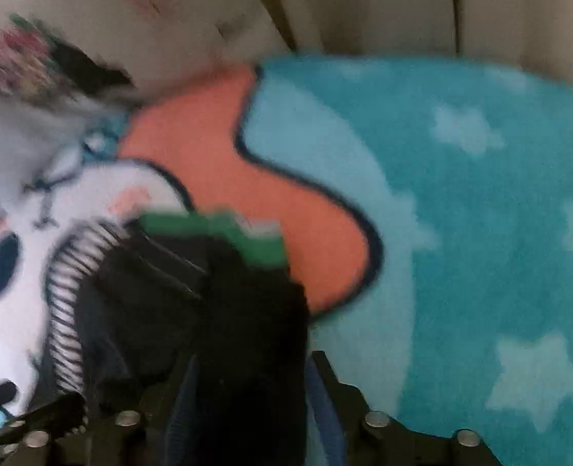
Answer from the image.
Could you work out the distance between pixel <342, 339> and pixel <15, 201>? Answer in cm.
40.2 centimeters
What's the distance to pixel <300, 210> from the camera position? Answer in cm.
18.9 centimeters
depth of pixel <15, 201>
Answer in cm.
28.6 centimeters
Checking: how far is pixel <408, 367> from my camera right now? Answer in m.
0.131 meters
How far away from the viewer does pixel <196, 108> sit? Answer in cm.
26.1 centimeters
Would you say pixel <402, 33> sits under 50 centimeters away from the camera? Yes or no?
yes
